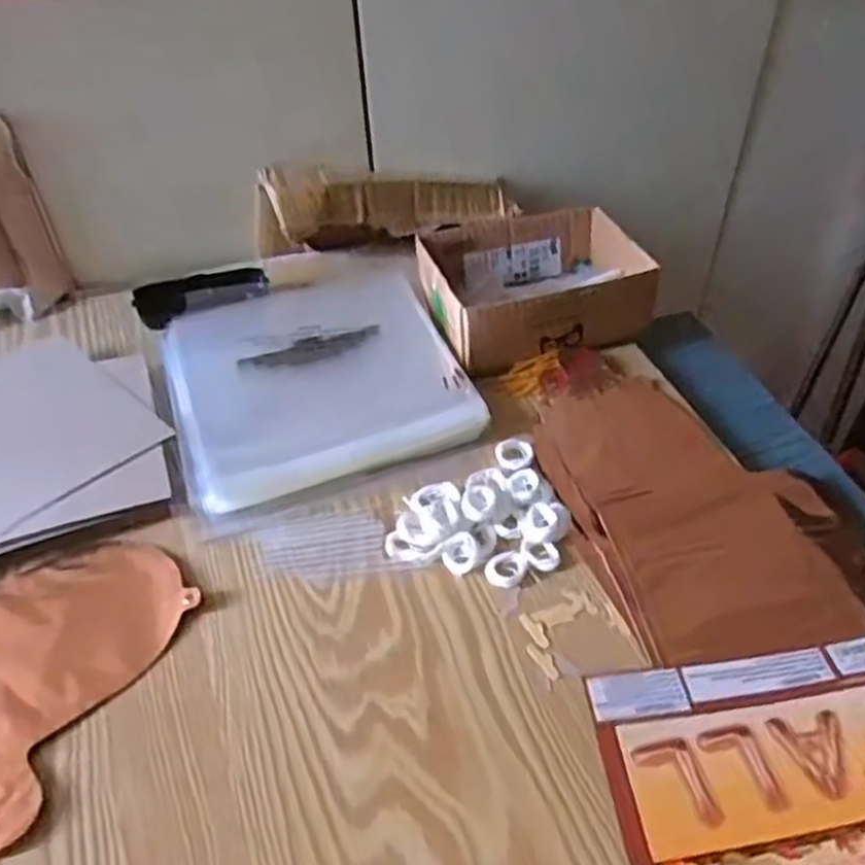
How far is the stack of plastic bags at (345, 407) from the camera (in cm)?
60.6
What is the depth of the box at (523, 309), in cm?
69.7
